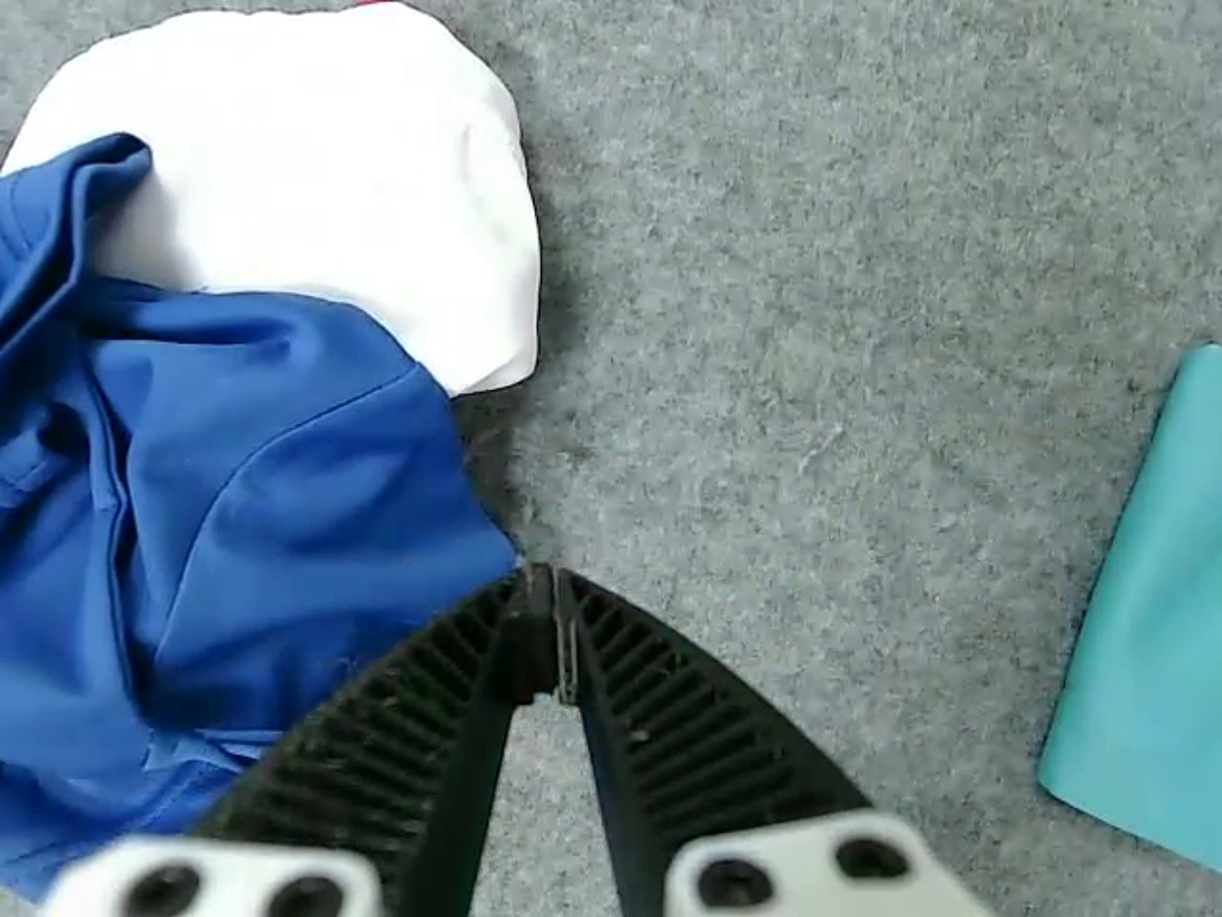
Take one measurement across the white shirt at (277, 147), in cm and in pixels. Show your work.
True size ~ 13.3 cm
Opposite edges: (58, 71), (539, 238)
Size in pixels = sqrt((539 - 58)**2 + (238 - 71)**2) = 509 px
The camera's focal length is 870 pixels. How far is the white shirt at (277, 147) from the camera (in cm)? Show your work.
Distance from the camera = focal length * true size / size in pixels = 870 * 13.3 / 509 = 22.7 cm
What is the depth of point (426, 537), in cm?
24.3
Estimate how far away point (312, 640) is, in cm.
21.9
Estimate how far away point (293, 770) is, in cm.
8.9
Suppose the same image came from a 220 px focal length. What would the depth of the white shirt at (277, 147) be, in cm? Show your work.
Distance from the camera = focal length * true size / size in pixels = 220 * 13.3 / 509 = 5.7 cm
